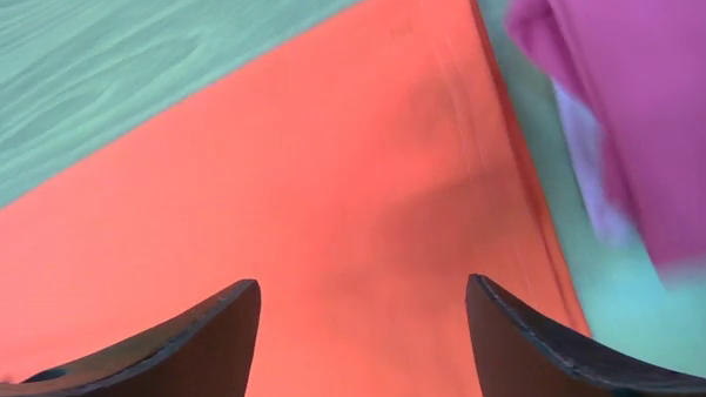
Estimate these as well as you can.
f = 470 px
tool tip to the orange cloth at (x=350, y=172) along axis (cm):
8.0
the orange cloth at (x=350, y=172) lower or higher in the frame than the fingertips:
higher
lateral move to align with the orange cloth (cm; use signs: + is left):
0.7
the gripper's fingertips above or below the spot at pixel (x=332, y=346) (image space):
above
